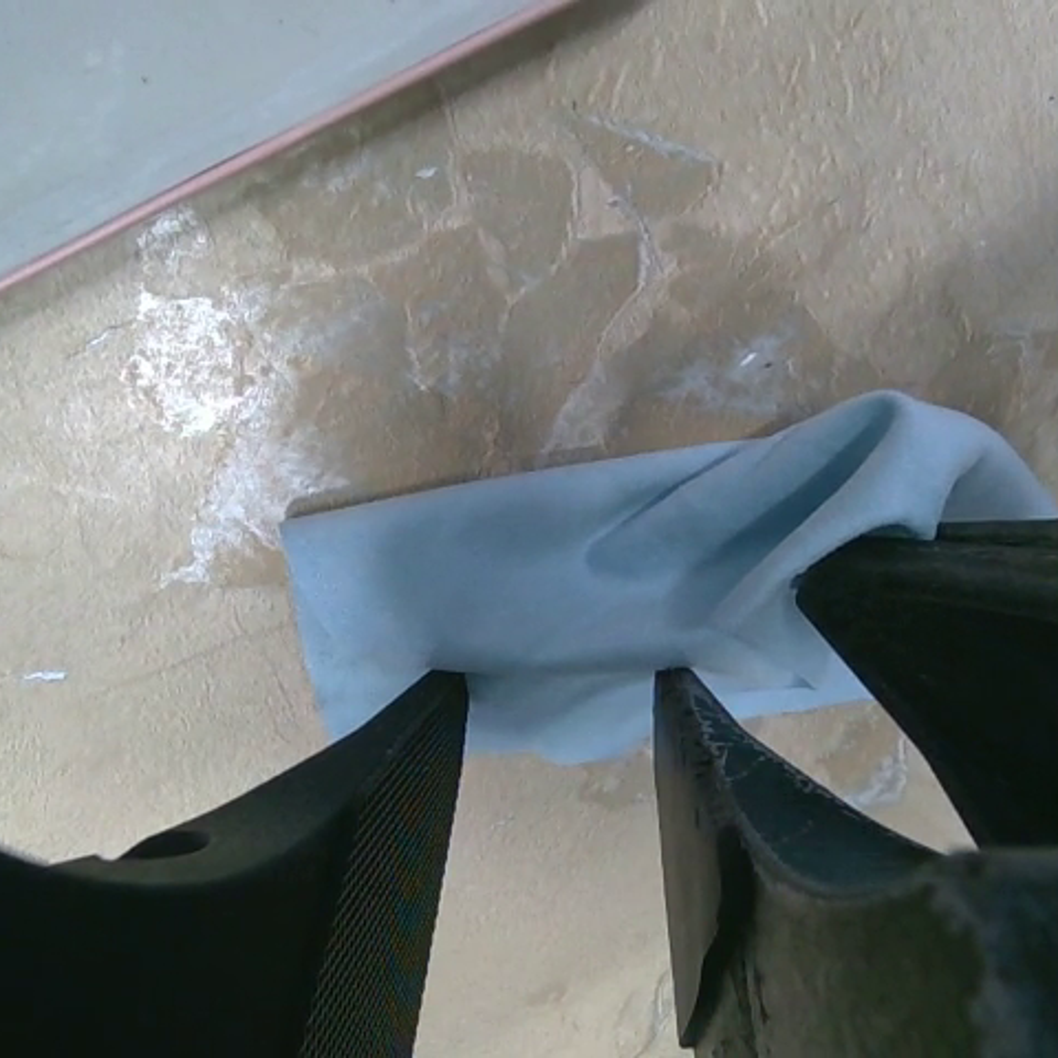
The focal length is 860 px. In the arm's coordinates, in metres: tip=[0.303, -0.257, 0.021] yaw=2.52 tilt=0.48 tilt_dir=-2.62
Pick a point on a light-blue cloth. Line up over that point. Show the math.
Light-blue cloth: at (565, 583)
Where the gripper would land: (560, 679)
Gap right in the image ≈ 0.000 m
Gap up in the image ≈ 0.019 m
Image right, in the arm's axes = (cos(yaw), sin(yaw)) = (cos(2.52), sin(2.52)) = (-0.813, 0.582)
Image up, in the arm's axes = (-sin(yaw), cos(yaw)) = (-0.582, -0.813)
Move = gap right × image right + gap up × image up = 0.000 × (-0.813, 0.582) + 0.019 × (-0.582, -0.813) = (-0.011, -0.015) m
Goal = tip + move = (0.303, -0.257) + (-0.011, -0.015) = (0.292, -0.272) m
Length of the move = √((-0.011)² + (-0.015)²) = 0.019 m
Lined up to begin with (within 0.02 m)? 0.019 < 0.02, so yes
